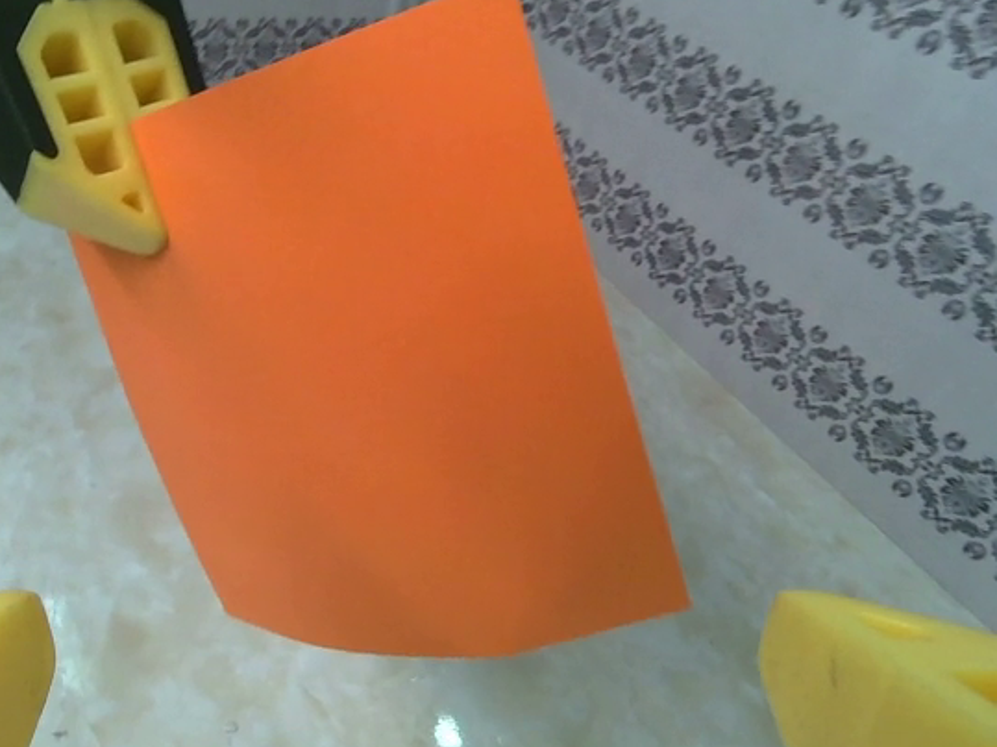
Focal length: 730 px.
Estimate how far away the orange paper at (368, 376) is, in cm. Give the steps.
True size: about 15.4 cm
Edge pixels: (279, 62), (448, 653)
Apparent size = sqrt((448 - 279)^2 + (653 - 62)^2) = 615 px
Distance from the camera = focal length * true size / apparent size = 730 * 15.4 / 615 = 18.3 cm
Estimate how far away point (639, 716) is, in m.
0.43
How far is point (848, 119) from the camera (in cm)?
52.9
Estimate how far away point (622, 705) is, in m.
0.43
